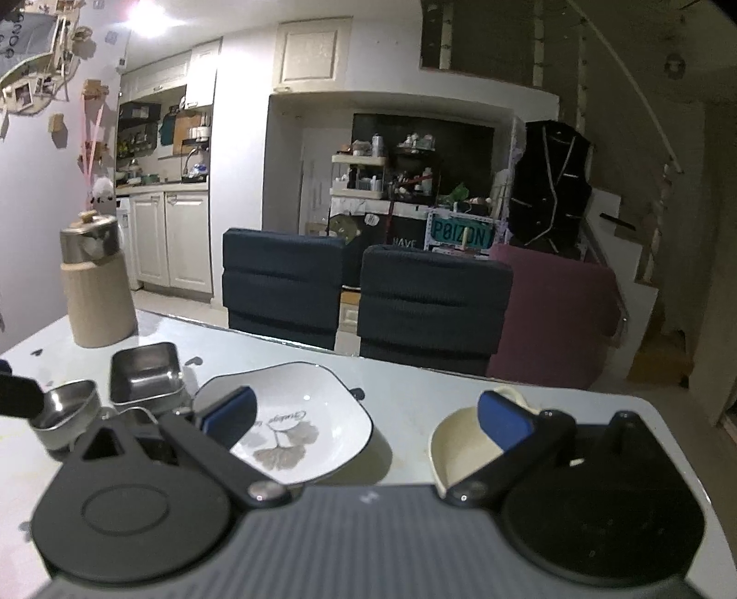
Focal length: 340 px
At what distance from the camera does the point at 435,112 appear?
Options: 4.15 metres | 8.80 metres | 1.96 metres
Answer:
1.96 metres
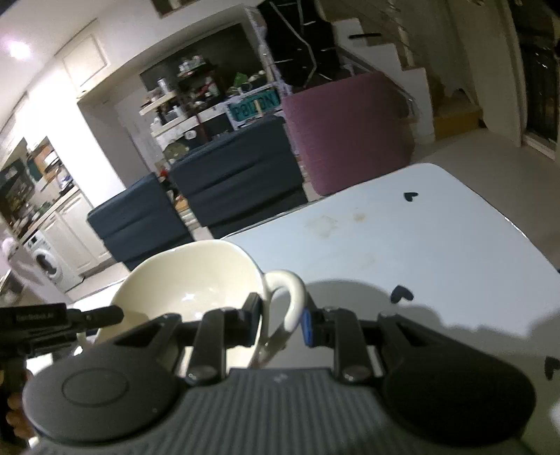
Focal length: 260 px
At what distance from the camera does the point at 247,224 appear?
Options: 1.37 metres | 0.93 metres
Answer:
0.93 metres
